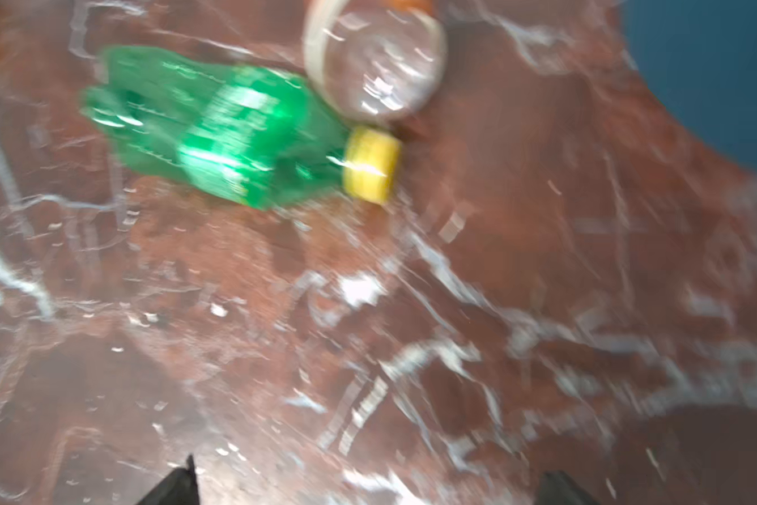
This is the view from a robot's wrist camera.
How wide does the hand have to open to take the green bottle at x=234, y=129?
6.7 cm
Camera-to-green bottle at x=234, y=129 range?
17.5 cm
